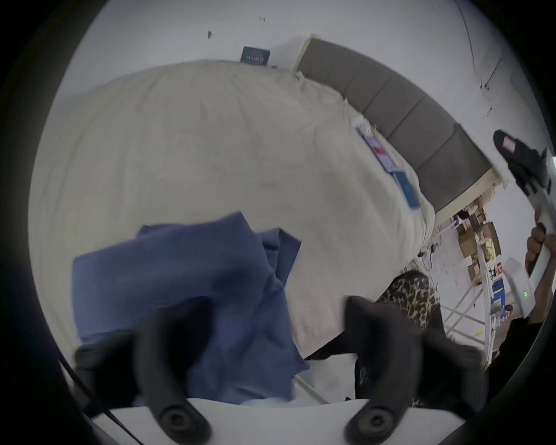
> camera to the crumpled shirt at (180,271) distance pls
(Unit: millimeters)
The crumpled shirt at (180,271) has a depth from the camera of 130 millimeters.
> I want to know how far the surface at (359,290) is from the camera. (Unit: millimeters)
From where the picture was taken, the surface at (359,290) is about 214 millimeters away.
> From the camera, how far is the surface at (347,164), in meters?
The camera sees the surface at (347,164) at a depth of 0.334 meters.
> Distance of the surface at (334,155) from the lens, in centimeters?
The surface at (334,155) appears at a camera distance of 33.2 centimeters.
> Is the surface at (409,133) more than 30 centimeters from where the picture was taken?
Yes
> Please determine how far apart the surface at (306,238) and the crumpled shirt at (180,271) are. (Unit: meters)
The Euclidean distance from the surface at (306,238) to the crumpled shirt at (180,271) measures 0.155 meters.
